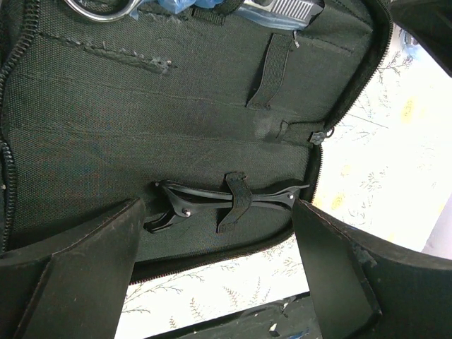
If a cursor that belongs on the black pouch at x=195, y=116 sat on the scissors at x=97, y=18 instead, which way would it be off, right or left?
Left

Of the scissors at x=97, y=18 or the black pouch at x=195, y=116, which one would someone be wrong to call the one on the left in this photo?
The black pouch

